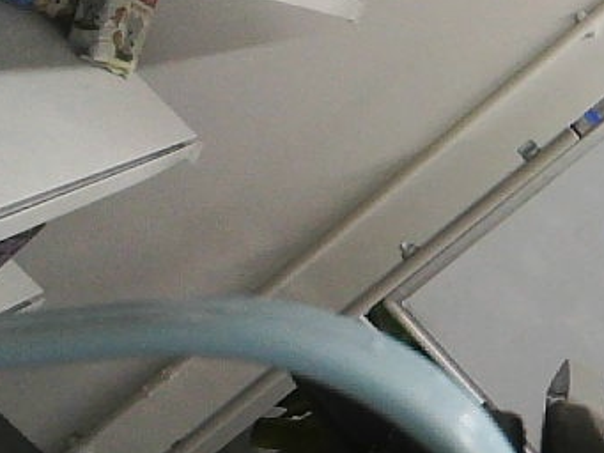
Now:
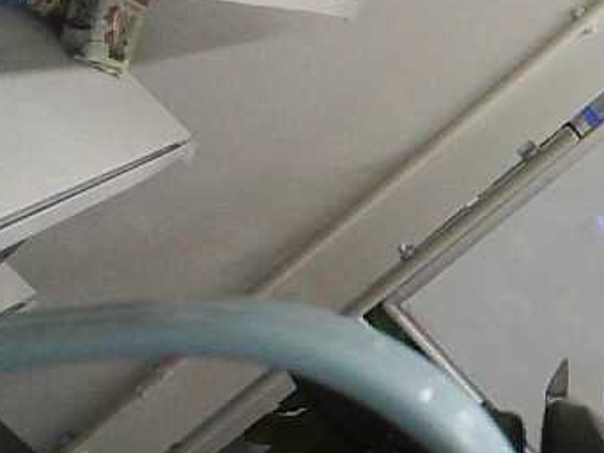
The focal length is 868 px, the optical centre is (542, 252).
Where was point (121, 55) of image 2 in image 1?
[128, 56]
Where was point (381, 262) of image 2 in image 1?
[383, 262]
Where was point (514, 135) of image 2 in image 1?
[516, 136]
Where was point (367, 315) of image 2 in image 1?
[370, 316]
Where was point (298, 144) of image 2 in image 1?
[303, 146]
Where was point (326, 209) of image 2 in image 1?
[330, 211]
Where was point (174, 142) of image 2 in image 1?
[179, 142]
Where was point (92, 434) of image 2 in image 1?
[98, 434]
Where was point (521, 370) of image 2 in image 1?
[523, 372]
